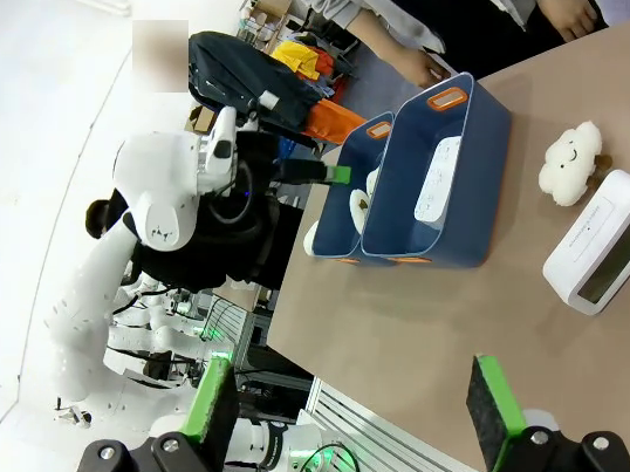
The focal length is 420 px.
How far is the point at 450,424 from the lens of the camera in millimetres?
488

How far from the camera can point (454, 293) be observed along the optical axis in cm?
57.3

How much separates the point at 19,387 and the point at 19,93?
11.001 ft

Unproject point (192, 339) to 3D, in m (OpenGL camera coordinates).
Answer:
(-0.622, -0.514, -2.044)

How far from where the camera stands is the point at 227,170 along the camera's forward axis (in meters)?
0.555

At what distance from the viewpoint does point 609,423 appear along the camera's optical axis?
0.988 ft

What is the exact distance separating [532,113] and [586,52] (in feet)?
0.405

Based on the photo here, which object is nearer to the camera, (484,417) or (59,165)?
(484,417)

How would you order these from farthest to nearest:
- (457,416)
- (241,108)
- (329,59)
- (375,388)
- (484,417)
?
(329,59) > (241,108) > (375,388) > (457,416) > (484,417)

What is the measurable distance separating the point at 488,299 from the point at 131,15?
525.0cm

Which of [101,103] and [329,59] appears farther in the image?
[101,103]

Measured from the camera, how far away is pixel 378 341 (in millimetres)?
698

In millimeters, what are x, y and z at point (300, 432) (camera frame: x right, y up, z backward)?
(-42, -506, -1016)

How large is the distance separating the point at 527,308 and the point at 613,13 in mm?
1772

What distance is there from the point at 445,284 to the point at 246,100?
1.734 metres

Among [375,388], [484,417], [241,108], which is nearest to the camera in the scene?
[484,417]

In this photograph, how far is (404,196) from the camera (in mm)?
701

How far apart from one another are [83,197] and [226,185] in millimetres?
4689

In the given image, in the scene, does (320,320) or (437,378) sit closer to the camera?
(437,378)

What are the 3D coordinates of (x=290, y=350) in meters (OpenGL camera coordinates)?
(-0.061, -0.280, -1.015)

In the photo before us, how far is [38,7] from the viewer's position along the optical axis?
3.843 metres

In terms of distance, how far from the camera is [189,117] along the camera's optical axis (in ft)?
17.145

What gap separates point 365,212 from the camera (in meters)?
0.747
